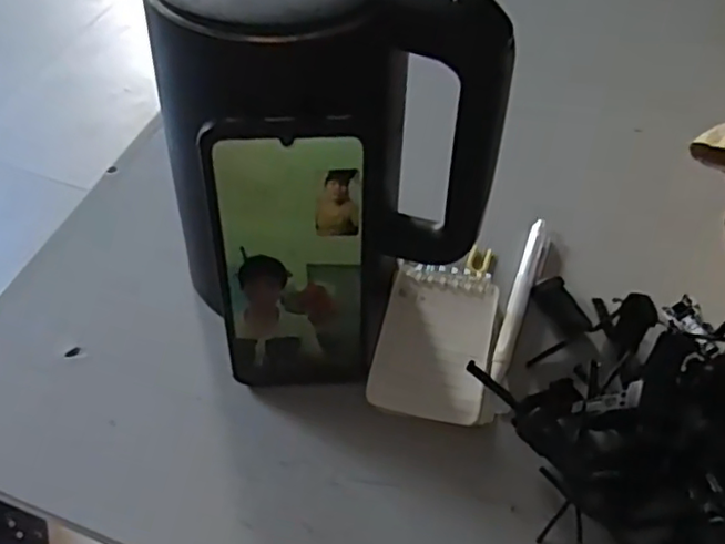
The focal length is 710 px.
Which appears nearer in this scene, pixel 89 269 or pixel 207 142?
pixel 207 142

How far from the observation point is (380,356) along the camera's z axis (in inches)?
17.01

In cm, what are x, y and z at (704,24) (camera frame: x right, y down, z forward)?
(36.7, -26.5, 78.6)

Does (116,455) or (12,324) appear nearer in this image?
(116,455)

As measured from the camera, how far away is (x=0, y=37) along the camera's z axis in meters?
1.790

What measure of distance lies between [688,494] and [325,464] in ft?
0.632

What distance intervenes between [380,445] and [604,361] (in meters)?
0.154

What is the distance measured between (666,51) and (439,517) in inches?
25.49

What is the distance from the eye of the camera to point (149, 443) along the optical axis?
1.336ft

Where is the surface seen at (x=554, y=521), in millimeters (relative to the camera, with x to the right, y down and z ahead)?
(102, 132, 372)

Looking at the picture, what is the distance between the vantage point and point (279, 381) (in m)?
0.422

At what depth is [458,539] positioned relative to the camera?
1.218 ft

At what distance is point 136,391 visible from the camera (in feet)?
1.399

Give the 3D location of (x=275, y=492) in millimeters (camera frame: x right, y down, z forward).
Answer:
(-48, 121, 382)

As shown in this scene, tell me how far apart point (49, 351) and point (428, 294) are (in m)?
0.243

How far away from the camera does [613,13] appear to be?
83.3cm

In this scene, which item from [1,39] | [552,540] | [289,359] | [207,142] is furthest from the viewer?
[1,39]

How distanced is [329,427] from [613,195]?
1.885 ft

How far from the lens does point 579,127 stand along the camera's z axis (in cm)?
87.4

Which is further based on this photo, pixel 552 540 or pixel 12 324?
pixel 12 324

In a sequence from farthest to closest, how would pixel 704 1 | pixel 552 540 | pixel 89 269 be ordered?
1. pixel 704 1
2. pixel 89 269
3. pixel 552 540

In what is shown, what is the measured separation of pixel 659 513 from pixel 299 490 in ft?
0.622

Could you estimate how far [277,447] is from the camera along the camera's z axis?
0.397 meters
